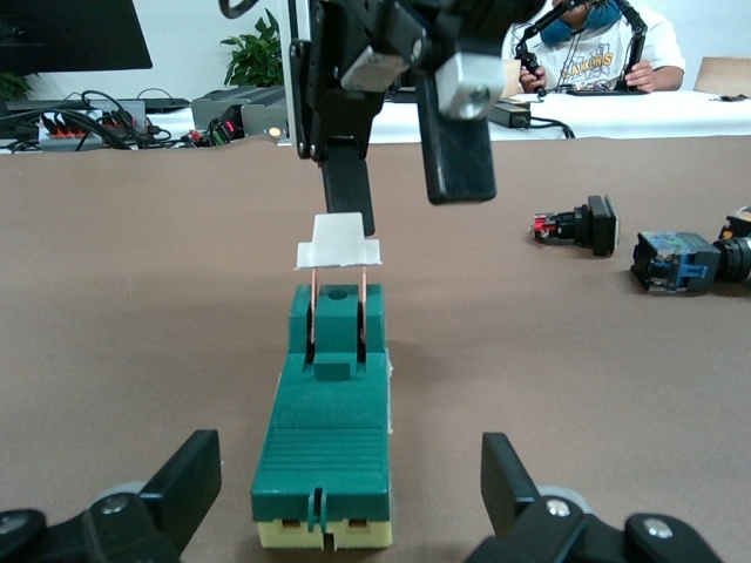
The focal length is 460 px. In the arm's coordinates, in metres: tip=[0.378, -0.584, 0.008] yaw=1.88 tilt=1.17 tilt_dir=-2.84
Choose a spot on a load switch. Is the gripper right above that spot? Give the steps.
Load switch: pixel (330, 435)
Spot straight below the gripper: (350, 458)
Offset right in the picture ~ -0.006 m
Offset up in the picture ~ 0.000 m
Picture right, in the arm's axes = (cos(yaw), sin(yaw)) = (cos(1.88), sin(1.88)) = (-0.304, 0.953)
Picture up, in the arm's axes = (-sin(yaw), cos(yaw)) = (-0.953, -0.304)
Move = offset right * picture right + offset up * picture up = -0.006 * (-0.304, 0.953) + 0.000 * (-0.953, -0.304) = (0.002, -0.006) m
Target = tip + move = (0.378, -0.584) + (0.002, -0.006) = (0.380, -0.590) m
Length of the move = sqrt(0.002**2 + (-0.006)**2) = 0.006 m
Lined up (within 0.02 m)? 0.006 < 0.02, so yes
